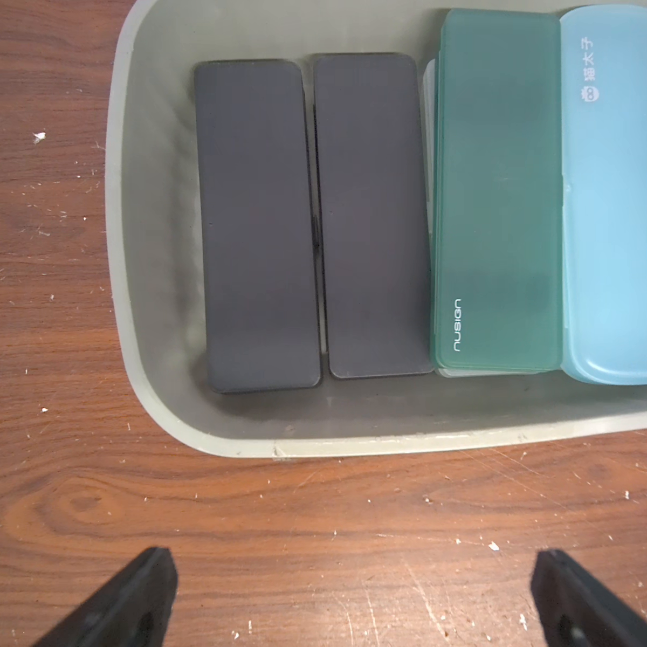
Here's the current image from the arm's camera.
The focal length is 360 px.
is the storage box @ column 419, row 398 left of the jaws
Nope.

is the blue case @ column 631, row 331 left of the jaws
Nope.

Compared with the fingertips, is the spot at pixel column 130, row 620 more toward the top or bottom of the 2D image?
Bottom.

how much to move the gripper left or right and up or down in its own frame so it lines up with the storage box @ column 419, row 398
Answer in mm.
Right 45 mm, down 56 mm.

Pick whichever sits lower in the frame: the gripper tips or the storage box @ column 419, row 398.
The gripper tips.

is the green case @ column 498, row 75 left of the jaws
Nope.

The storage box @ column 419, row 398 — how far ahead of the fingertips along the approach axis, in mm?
Approximately 141 mm.

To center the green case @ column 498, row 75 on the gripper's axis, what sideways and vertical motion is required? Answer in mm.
Right 87 mm, up 123 mm.

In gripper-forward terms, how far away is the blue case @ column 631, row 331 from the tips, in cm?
Approximately 13.1 cm.

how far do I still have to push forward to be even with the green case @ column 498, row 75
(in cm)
Approximately 19.8 cm.

